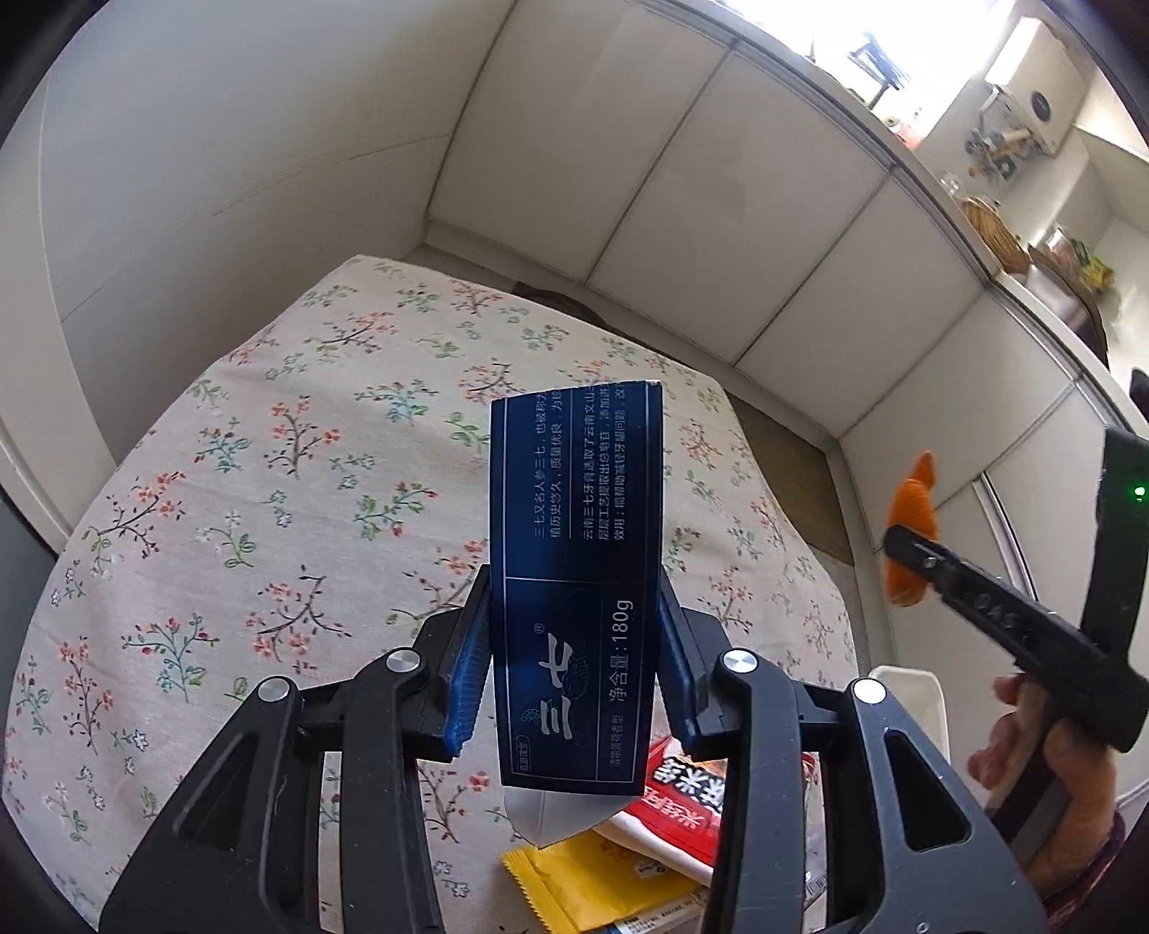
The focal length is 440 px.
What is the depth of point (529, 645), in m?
0.100
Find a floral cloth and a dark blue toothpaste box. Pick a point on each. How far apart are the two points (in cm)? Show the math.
Floral cloth: pixel (301, 510), depth ≈ 21.6 cm
Dark blue toothpaste box: pixel (576, 458), depth ≈ 10.0 cm
Gap in the image plane ≈ 15.7 cm
Depth gap = 21.6 − 10.0 = 11.6 cm
Total distance = √(gap in the image plane² + depth gap²) = √(15.7² + 11.6²) = 19.5 cm
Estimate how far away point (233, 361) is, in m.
0.247
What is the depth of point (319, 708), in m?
0.063
